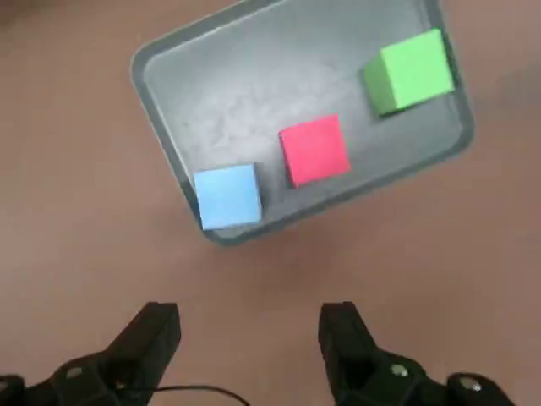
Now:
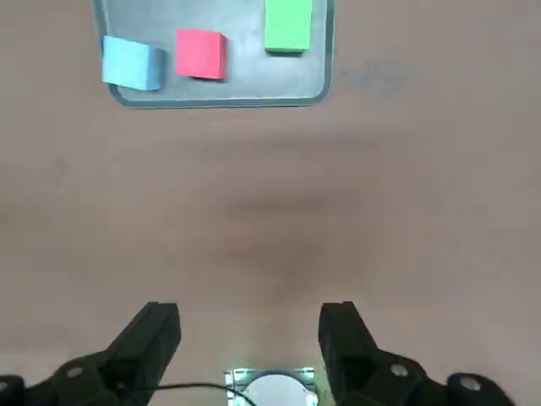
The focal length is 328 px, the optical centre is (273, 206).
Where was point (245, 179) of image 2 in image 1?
[400, 279]
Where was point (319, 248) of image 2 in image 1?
[525, 330]
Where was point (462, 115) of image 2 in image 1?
out of view
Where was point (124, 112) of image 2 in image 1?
[226, 254]
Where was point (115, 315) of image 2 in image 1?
out of view
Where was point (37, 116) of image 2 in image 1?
[124, 298]
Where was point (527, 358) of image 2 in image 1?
out of view
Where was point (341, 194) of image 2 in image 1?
[528, 250]
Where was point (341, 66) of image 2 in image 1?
[474, 97]
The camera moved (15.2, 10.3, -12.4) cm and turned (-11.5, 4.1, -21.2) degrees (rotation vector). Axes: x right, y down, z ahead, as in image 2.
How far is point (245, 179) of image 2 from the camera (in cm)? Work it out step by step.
Same point in image 1: (400, 279)
Lens distortion: small
Without the rotation = (400, 279) rotated by (11.5, -4.1, 21.2) degrees = (349, 247)
Shift in x = 349 - 245 = 104 px
Pixels from centre = 349 - 273 = 76 px
Depth = (focal length · move right - pixels from centre · move ahead) / shift = (328 · 15.2 - 76 · (-12.4)) / 104 = (4985.6 - (-942.4)) / 104 = 5928 / 104 = 57.0 cm
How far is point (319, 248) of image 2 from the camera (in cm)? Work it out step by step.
Same point in image 1: (525, 330)
Lens distortion: small
Without the rotation = (525, 330) rotated by (11.5, -4.1, 21.2) degrees = (431, 325)
Shift in x = 431 - 319 = 112 px
Pixels from centre = 431 - 273 = 158 px
Depth = (focal length · move right - pixels from centre · move ahead) / shift = (328 · 15.2 - 158 · (-12.4)) / 112 = (4985.6 - (-1959.2)) / 112 = 6944.8 / 112 = 62.0 cm
